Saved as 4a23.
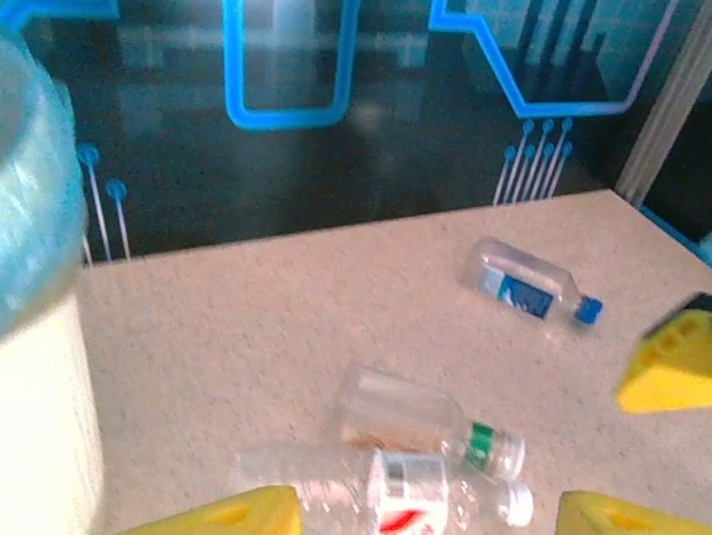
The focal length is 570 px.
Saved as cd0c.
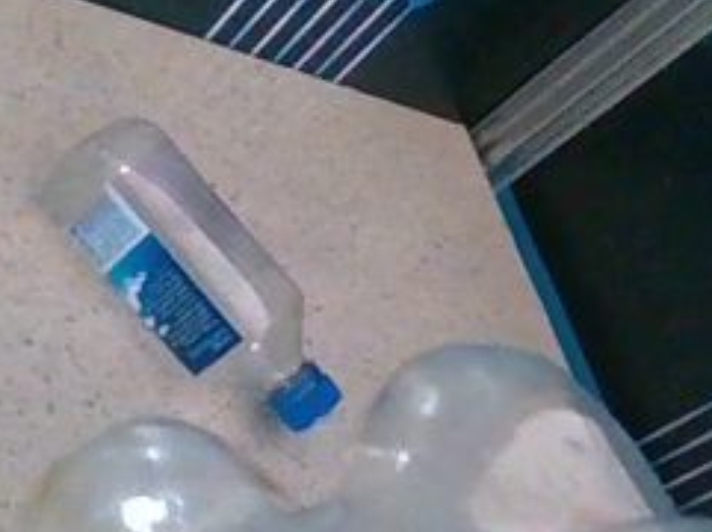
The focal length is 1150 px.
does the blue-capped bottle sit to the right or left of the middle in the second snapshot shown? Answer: left
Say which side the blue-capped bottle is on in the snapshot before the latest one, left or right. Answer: right
